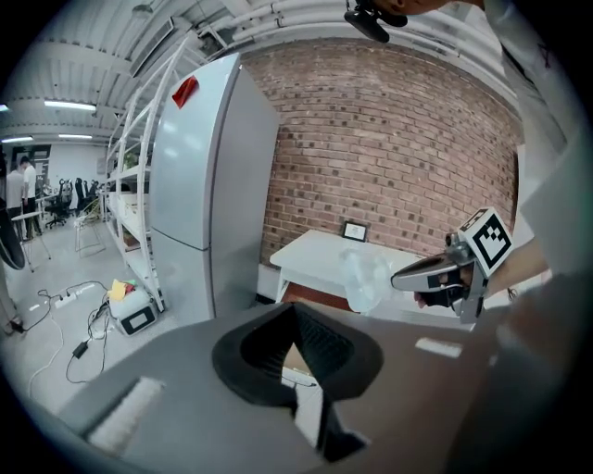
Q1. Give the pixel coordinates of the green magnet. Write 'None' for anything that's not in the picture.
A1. None

